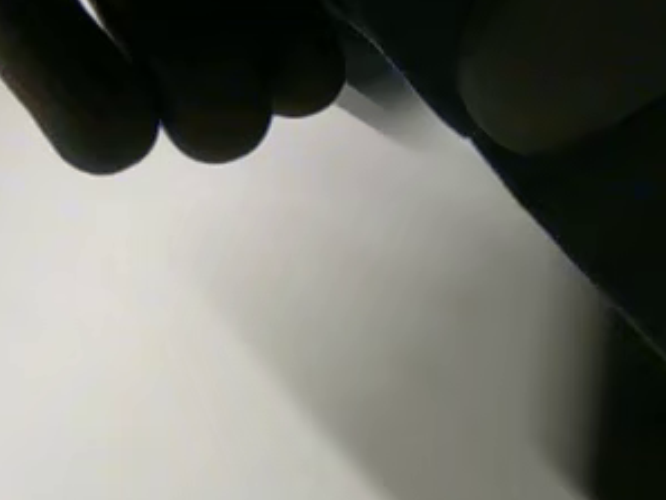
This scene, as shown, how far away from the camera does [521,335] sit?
0.31 m

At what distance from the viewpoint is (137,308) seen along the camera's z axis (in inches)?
15.60

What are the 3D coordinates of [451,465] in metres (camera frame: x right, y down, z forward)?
(0.038, 0.068, 0.290)

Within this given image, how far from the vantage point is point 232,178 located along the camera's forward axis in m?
0.41

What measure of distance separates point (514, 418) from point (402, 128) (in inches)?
5.45

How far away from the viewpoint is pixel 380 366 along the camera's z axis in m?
0.33

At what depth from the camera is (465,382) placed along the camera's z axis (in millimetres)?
306

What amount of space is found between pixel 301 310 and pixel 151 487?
0.287 feet

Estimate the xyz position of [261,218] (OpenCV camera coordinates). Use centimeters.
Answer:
(-3.2, -1.5, 39.1)

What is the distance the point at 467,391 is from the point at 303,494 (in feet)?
0.22

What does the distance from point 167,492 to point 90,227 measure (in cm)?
16.2

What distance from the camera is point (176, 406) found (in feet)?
1.16

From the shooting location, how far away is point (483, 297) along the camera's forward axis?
1.057 ft

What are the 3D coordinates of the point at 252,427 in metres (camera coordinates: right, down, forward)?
(-0.030, 0.065, 0.334)

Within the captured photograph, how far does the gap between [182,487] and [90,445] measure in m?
0.05

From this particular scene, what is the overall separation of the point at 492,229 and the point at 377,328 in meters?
0.06

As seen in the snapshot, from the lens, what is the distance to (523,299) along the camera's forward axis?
31.5 cm

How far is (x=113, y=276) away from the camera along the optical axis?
0.42 meters
